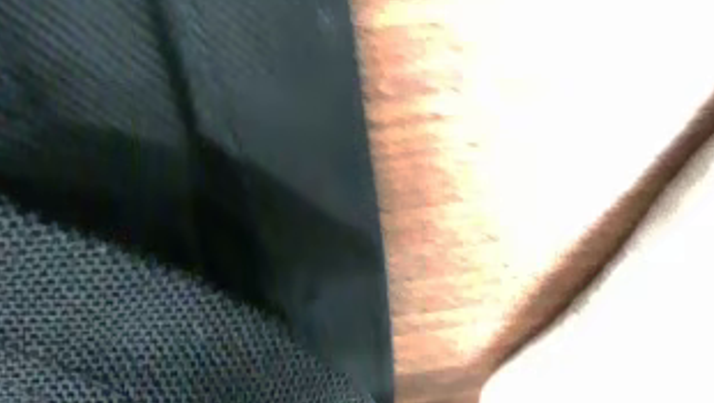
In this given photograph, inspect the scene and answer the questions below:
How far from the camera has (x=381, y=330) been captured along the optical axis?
0.11m

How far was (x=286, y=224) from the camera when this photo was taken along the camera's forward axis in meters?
0.09

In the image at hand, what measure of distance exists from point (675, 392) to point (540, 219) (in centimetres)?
5.5

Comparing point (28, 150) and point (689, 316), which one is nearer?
point (28, 150)

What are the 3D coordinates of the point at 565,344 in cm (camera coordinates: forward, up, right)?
(12.0, -2.3, 3.4)

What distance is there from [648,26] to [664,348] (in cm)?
6.3

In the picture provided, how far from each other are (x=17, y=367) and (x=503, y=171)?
0.210 feet

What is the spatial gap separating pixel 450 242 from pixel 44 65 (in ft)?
0.18

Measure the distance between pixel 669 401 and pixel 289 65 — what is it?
0.10 m

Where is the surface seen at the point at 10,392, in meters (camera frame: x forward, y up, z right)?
(0.095, -0.024, -0.042)

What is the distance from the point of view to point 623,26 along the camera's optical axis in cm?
8.1

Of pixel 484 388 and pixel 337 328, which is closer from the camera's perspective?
pixel 337 328

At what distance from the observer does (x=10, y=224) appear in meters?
0.08

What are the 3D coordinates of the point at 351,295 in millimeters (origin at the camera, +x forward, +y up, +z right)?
(106, -13, -1)

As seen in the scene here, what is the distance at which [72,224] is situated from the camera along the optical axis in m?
0.09

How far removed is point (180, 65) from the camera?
0.08 m

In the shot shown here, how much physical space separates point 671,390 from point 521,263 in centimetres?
4.8

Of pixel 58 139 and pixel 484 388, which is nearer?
pixel 58 139

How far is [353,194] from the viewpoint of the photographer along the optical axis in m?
0.09

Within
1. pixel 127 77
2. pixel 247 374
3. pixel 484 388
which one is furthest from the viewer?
pixel 484 388

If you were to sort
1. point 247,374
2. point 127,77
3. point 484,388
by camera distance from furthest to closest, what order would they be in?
point 484,388, point 247,374, point 127,77

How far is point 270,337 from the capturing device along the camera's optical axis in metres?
0.10

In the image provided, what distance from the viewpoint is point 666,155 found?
0.318 ft
